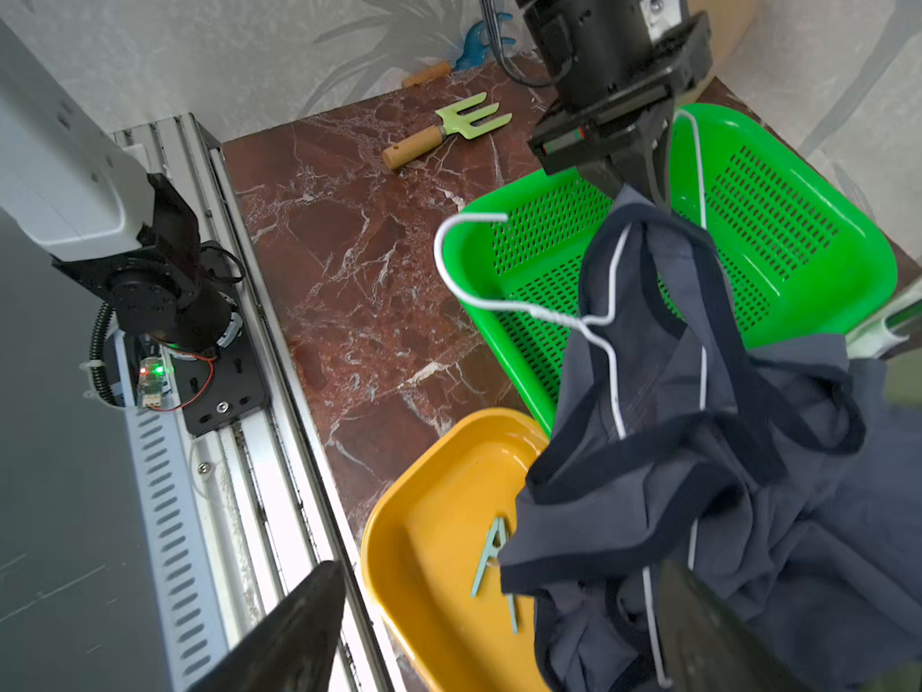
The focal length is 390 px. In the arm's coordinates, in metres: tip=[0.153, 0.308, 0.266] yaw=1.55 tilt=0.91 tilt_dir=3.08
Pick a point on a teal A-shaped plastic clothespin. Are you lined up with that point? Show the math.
Teal A-shaped plastic clothespin: pixel (485, 558)
Going straight down, the gripper lands at: (484, 562)
Error right in the picture ≈ 0.001 m
Error up in the picture ≈ 0.003 m
Picture right, in the arm's axes = (cos(yaw), sin(yaw)) = (cos(1.55), sin(1.55)) = (0.021, 1.000)
Picture up, in the arm's axes = (-sin(yaw), cos(yaw)) = (-1.000, 0.021)
Move = error right · picture right + error up · picture up = 0.001 · (0.021, 1.000) + 0.003 · (-1.000, 0.021) = (-0.003, 0.001) m
Goal = tip + move = (0.153, 0.308) + (-0.003, 0.001) = (0.150, 0.309) m
Distance to move = √((-0.003)² + 0.001²) = 0.003 m
Lined up (within 0.02 m)? 0.003 < 0.02, so yes
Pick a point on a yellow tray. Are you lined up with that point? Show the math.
Yellow tray: pixel (435, 514)
Going straight down, the gripper lands at: (484, 562)
Error right in the picture ≈ -0.043 m
Error up in the picture ≈ 0.034 m
Picture right, in the arm's axes = (cos(yaw), sin(yaw)) = (cos(1.55), sin(1.55)) = (0.021, 1.000)
Picture up, in the arm's axes = (-sin(yaw), cos(yaw)) = (-1.000, 0.021)
Move = error right · picture right + error up · picture up = -0.043 · (0.021, 1.000) + 0.034 · (-1.000, 0.021) = (-0.035, -0.042) m
Goal = tip + move = (0.153, 0.308) + (-0.035, -0.042) = (0.118, 0.266) m
Distance to move = √((-0.035)² + (-0.042)²) = 0.055 m
Lined up (within 0.02 m)? 0.055 ≥ 0.02, so no
